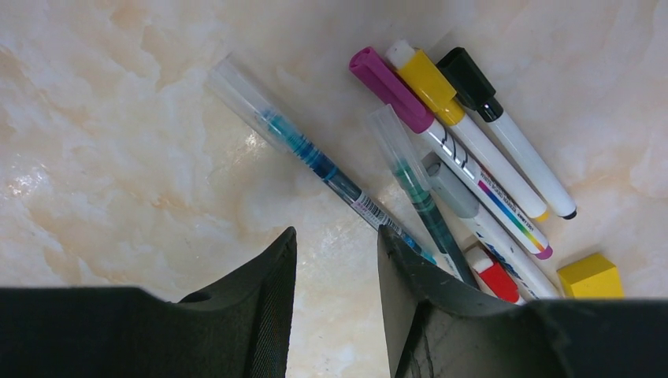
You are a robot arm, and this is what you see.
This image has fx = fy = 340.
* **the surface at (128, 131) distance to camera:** 15 centimeters
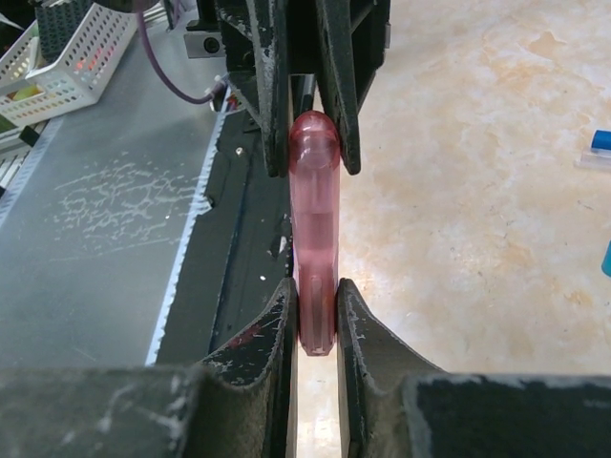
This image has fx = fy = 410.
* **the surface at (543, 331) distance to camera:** 25 centimeters
